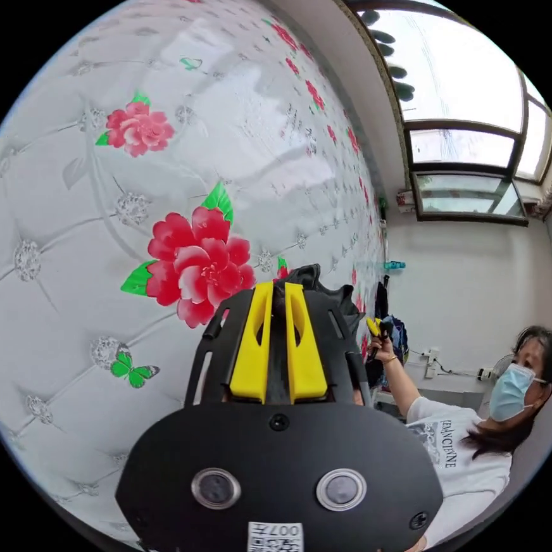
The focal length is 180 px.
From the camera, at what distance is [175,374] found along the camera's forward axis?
16.4cm

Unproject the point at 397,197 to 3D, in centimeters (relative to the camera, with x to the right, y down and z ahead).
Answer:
(134.4, -89.7, 160.2)

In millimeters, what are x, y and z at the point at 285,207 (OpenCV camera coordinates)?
(17, -134, 332)

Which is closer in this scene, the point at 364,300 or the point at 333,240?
the point at 333,240

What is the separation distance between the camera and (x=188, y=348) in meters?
0.18

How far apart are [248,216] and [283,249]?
0.311ft

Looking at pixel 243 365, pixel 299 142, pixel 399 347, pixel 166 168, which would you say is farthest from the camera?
pixel 399 347

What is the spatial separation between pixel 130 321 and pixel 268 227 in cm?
23.7

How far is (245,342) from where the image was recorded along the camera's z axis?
0.08m

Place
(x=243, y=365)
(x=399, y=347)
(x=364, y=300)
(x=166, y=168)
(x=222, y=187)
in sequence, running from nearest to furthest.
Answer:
(x=243, y=365) < (x=166, y=168) < (x=222, y=187) < (x=364, y=300) < (x=399, y=347)

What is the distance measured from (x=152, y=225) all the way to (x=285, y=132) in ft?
1.21

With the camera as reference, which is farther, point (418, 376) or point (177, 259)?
point (418, 376)

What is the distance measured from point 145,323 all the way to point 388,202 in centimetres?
236.9

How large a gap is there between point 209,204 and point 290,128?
33.7 cm

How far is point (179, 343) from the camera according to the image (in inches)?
6.85

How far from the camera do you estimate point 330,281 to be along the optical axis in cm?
49.4

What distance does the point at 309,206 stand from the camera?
406 mm

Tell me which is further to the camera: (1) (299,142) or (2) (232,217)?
(1) (299,142)

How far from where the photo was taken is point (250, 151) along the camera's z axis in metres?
0.26

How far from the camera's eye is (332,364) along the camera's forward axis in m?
0.07

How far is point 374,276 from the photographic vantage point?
3.726ft

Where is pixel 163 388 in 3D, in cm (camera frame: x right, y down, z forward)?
(-12.7, 12.2, 14.9)

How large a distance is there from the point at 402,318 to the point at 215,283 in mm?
2082
